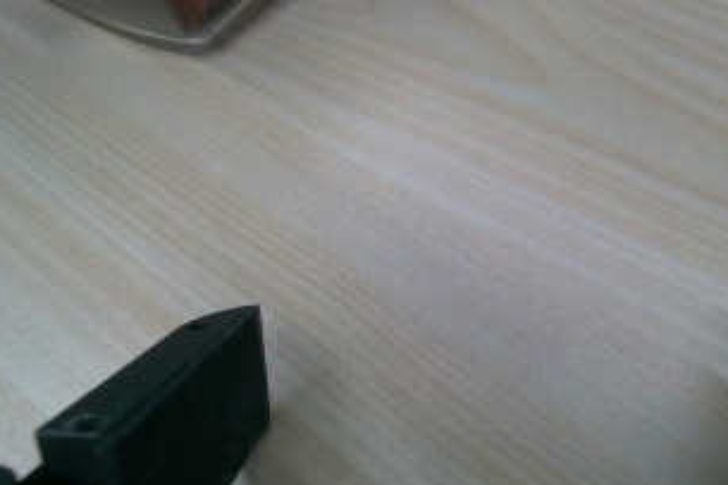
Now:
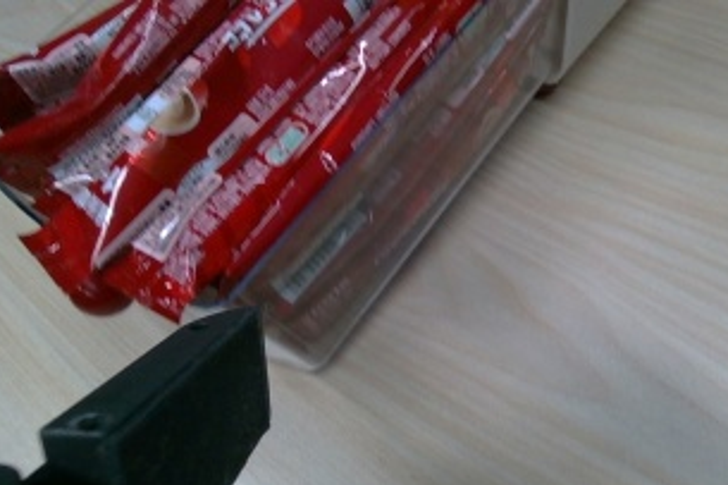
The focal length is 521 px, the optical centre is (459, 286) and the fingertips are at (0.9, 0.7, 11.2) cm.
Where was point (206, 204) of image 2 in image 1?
out of view
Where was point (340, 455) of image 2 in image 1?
[223, 130]
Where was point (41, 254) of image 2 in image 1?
out of view
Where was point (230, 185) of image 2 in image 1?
out of view
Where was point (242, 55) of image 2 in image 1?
out of view
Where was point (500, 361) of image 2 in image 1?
[421, 49]
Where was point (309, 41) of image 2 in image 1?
out of view
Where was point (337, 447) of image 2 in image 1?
[221, 124]
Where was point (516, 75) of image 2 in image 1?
out of view
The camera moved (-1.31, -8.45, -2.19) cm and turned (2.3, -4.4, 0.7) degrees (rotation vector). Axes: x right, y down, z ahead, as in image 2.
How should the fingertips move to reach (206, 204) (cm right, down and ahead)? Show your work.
Same point in image 1: out of view, so can't triangulate
Estimated depth ≈ 12.3 cm
Right of the camera = (x - centre x) · depth / focal length = (206 - 459) · 12.3 / 521 = -6.0 cm
Down from the camera = (y - centre y) · depth / focal length = (204 - 286) · 12.3 / 521 = -1.9 cm
Offset = (right, down, depth) - fingertips = (-6.0, -1.9, 12.3) - (0.9, 0.7, 11.2) = (-6.9, -2.6, 1.1) cm
If I closed now, would that point be between the fingertips? no
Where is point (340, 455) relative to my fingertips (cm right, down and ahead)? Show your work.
Same point in image 1: (223, 130)
Lens distortion: small
Without the rotation = (223, 130) rotated by (-2.3, 4.4, -0.7) degrees = (270, 159)
Parallax in y = 159 - 455 = -296 px
Pixels from centre = 159 - 286 = -127 px
Depth = (focal length · move down - pixels from centre · move ahead) / parallax = (521 · (-8.45) - (-127) · (-2.19)) / (-296) = (-4402.45 - 278.13) / (-296) = -4680.58 / (-296) = 15.8 cm
Right of the camera = (x - centre x) · depth / focal length = (340 - 459) · 15.8 / 521 = -3.6 cm
Down from the camera = (y - centre y) · depth / focal length = (455 - 286) · 15.8 / 521 = 5.1 cm
Offset = (right, down, depth) - fingertips = (-3.6, 5.1, 15.8) - (0.9, 0.7, 11.2) = (-4.5, 4.4, 4.6) cm
If I closed now, would that point be between the fingertips? no
